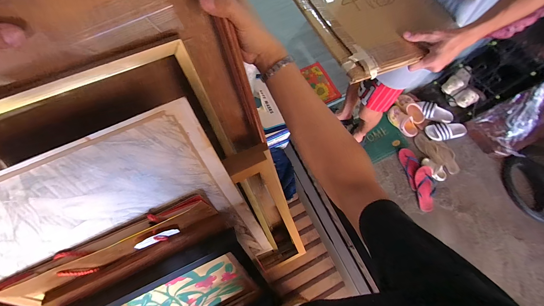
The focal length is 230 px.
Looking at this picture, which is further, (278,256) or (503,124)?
(503,124)

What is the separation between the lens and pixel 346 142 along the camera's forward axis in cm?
32.8

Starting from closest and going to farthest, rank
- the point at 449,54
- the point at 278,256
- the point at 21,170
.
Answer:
1. the point at 21,170
2. the point at 449,54
3. the point at 278,256

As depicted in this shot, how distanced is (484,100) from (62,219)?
6.712 feet

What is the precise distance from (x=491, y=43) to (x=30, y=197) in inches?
72.99

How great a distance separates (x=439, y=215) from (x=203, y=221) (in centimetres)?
162.5

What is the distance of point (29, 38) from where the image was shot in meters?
0.234

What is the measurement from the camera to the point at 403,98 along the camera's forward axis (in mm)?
1576

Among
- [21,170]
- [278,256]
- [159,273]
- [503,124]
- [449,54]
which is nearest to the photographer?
[21,170]

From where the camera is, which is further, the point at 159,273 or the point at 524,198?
the point at 524,198

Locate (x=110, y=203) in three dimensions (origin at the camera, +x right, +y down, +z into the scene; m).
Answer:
(-0.208, 0.066, 0.296)

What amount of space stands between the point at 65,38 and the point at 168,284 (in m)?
0.452

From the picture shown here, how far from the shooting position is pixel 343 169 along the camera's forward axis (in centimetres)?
33.2

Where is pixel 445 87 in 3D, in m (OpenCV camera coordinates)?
(1.169, -0.440, 1.542)

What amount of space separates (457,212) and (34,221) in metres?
1.902

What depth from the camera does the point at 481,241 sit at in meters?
1.430

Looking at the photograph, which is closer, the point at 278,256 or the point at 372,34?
the point at 372,34

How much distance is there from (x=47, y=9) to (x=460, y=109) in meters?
1.971

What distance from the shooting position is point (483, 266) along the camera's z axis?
1432mm

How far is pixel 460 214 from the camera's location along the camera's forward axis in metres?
1.454

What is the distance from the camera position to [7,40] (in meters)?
0.215

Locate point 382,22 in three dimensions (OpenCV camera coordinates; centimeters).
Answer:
(25.4, -30.1, 52.8)

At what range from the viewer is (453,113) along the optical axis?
5.121 feet
